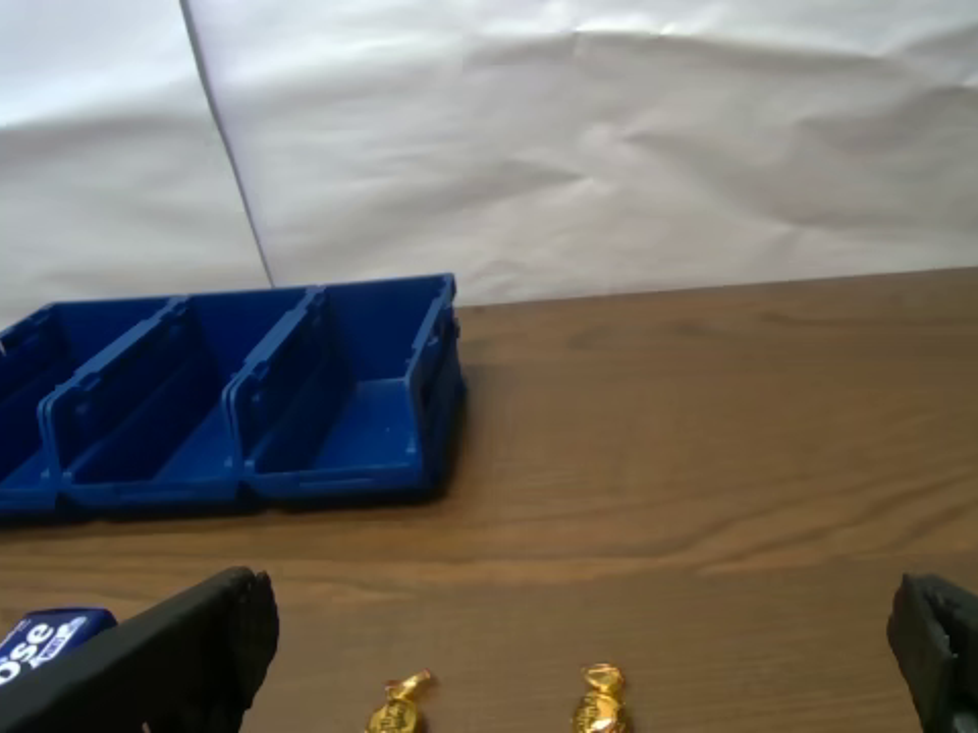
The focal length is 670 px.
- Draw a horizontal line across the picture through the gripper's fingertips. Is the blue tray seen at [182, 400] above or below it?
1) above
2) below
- 1
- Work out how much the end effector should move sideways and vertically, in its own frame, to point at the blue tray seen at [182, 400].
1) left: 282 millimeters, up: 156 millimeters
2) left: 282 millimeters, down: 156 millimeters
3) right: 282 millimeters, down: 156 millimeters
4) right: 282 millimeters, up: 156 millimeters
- 2
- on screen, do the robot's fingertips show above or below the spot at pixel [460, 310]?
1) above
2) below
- 2
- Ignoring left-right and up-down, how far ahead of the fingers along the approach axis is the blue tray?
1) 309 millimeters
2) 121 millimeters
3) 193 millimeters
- 1
